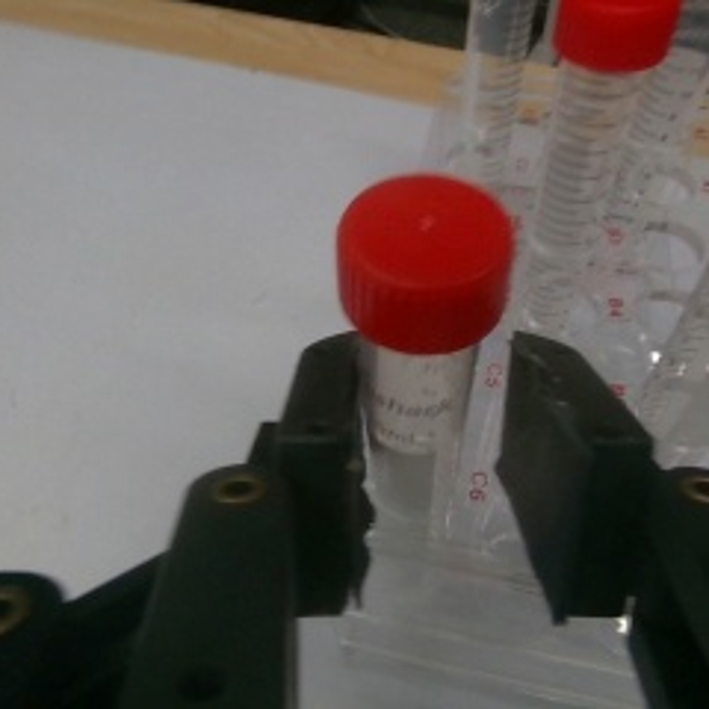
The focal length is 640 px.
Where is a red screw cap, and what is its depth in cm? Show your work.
Location: (612, 33)
Edge pixels: (556, 36), (672, 36)
Apparent size = 672 - 556 = 116 px
Actual size ≈ 2.0 cm
Distance from the camera = focal length · actual size / apparent size = 640 · 2.0 / 116 = 11.0 cm
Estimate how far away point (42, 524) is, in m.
0.19
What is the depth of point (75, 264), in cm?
25.5
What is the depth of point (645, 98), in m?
0.17
